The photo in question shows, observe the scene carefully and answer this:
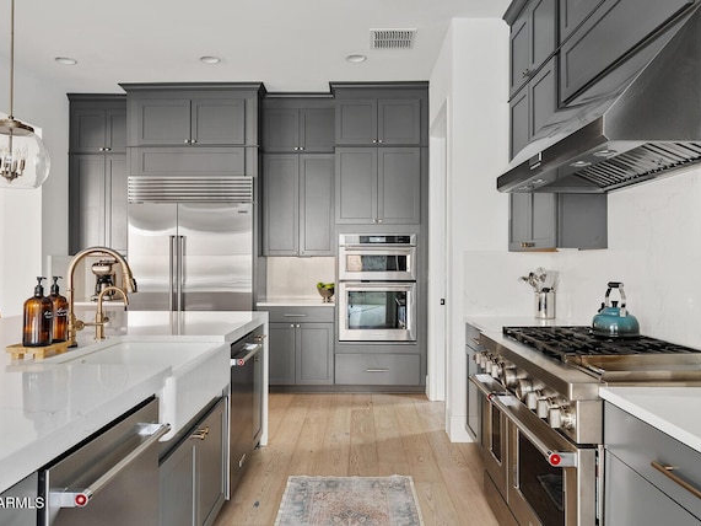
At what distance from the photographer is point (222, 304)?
4889 mm

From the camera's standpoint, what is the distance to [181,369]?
1721 millimetres

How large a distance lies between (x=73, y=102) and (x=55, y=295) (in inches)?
168

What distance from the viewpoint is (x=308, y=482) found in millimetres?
2980

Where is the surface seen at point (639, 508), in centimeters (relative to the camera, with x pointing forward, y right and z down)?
(135, 72, 61)

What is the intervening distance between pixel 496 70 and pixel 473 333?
70.7 inches

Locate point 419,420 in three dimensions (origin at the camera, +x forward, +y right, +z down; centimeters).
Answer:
(417, 53, 122)

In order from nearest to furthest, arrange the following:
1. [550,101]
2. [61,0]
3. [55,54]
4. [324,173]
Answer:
1. [550,101]
2. [61,0]
3. [55,54]
4. [324,173]

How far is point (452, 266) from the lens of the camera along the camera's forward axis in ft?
12.1

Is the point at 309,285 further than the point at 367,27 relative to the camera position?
Yes

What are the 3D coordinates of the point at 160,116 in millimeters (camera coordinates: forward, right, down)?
(4994, -1768, -1363)

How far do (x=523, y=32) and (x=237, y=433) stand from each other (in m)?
2.81

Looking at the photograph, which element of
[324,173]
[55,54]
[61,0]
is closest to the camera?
[61,0]

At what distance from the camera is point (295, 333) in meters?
5.04

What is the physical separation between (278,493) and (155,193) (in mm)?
3158

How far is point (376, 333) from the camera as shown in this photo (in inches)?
196

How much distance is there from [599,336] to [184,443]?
179cm

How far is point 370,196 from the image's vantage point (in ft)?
16.5

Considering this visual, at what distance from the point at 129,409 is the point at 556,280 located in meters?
2.87

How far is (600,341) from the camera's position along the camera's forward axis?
229 centimetres

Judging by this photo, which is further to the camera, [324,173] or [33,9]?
[324,173]

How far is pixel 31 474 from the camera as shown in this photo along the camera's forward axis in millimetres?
966
